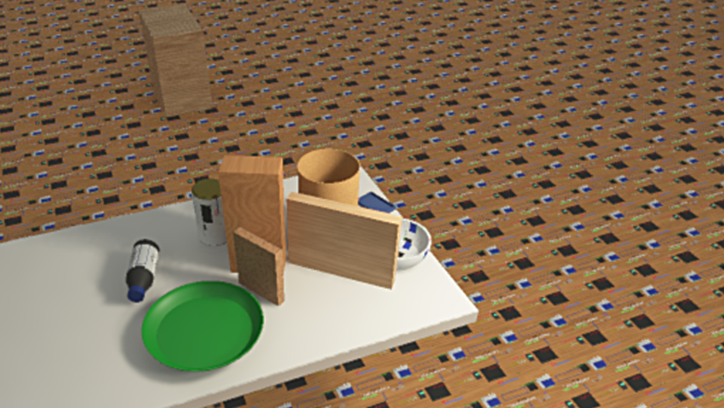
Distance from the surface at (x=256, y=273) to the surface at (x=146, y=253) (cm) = 21.6
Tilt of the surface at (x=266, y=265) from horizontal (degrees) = 90
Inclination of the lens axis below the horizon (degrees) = 37
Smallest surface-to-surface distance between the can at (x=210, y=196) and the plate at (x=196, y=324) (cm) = 12.3
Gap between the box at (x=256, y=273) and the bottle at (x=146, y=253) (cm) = 15.4
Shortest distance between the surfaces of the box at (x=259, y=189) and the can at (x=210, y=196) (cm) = 3.9
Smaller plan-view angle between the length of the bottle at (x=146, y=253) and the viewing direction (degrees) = 8
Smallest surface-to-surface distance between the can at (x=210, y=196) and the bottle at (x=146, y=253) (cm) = 8.4
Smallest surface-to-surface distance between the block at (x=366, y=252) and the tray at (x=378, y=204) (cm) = 17.1
